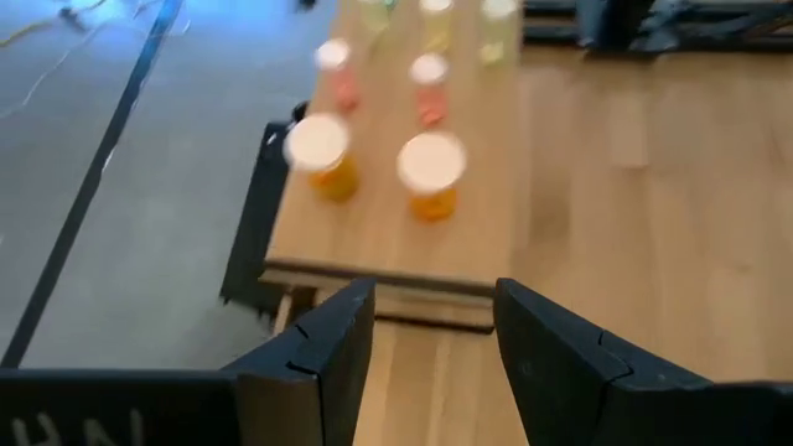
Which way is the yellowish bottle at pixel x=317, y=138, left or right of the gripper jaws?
Confirmed: left.
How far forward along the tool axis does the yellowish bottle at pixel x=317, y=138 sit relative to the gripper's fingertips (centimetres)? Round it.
Something like 22 cm.
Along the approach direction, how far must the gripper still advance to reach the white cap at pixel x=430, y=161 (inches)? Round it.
About 8 in.
